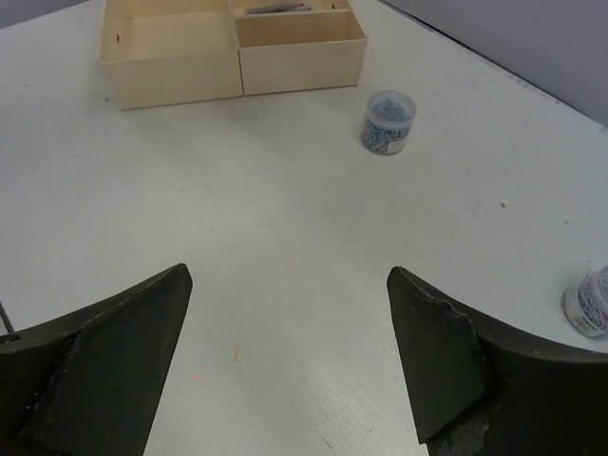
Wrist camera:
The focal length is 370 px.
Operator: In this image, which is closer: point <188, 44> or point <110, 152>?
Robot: Point <110, 152>
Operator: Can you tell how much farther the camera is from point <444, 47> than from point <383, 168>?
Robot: 13.9 cm
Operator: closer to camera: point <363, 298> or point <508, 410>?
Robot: Point <508, 410>
